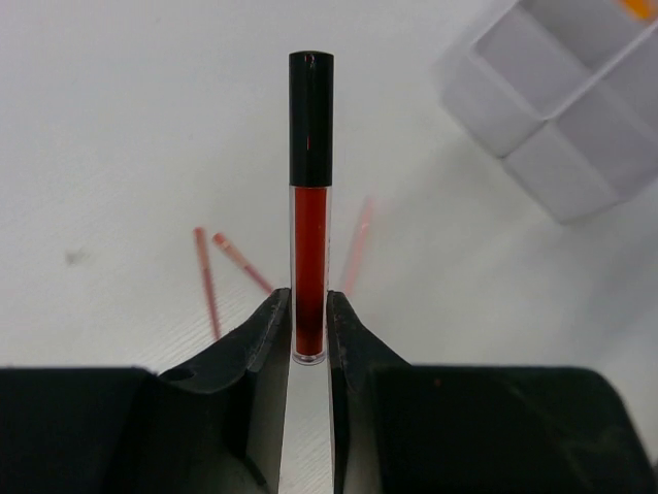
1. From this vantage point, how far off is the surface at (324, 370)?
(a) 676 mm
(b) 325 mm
(b) 325 mm
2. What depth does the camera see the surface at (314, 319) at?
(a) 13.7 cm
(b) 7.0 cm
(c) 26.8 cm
(a) 13.7 cm
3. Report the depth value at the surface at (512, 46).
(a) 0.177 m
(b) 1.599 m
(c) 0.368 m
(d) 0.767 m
(c) 0.368 m
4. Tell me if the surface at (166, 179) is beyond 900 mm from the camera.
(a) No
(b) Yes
(a) No
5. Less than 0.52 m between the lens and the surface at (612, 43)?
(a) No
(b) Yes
(b) Yes
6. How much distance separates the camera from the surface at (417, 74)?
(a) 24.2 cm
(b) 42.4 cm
(b) 42.4 cm
